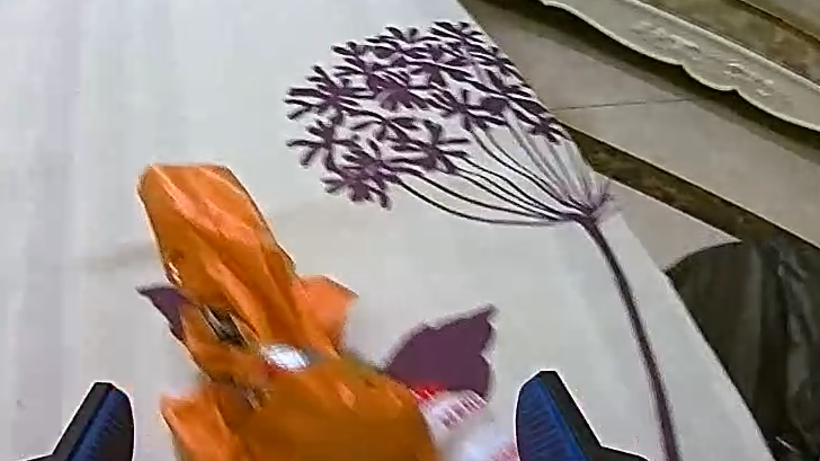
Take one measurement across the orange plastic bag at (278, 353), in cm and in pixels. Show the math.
Real span: about 4.9 cm
Opposite edges: (167, 423), (346, 312)
Span in pixels = sqrt((346 - 167)^2 + (423 - 312)^2) = 211 px
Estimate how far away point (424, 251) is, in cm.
20.6
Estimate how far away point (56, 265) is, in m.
0.195
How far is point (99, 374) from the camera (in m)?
0.171
